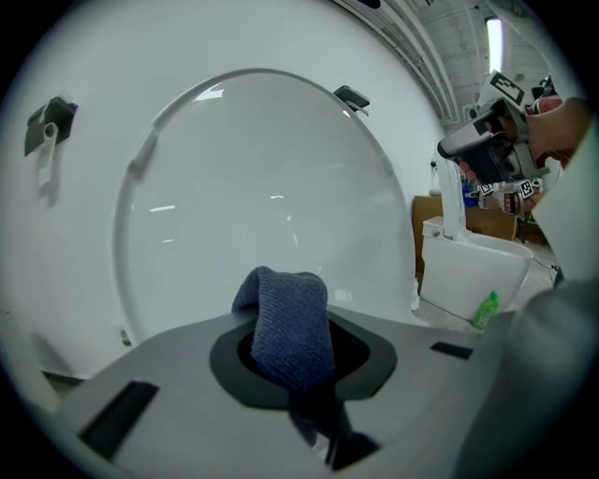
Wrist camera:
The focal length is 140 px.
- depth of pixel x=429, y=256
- 0.655 m
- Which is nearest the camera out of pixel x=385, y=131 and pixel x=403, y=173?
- pixel x=385, y=131
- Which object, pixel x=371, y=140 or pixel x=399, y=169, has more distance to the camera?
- pixel x=399, y=169
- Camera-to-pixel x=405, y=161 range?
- 0.849 m
